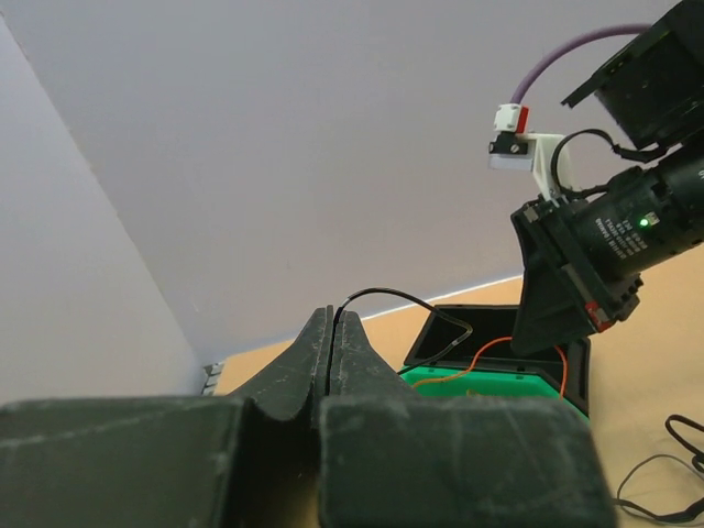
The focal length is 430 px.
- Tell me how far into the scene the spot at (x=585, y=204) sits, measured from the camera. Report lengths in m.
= 0.292
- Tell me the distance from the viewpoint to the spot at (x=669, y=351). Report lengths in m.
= 0.470
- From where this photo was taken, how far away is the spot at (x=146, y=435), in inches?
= 1.3
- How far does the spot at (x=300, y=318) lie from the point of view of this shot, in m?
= 0.731
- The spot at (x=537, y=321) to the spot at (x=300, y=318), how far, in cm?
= 46.9
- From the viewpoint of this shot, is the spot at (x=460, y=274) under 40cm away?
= No.
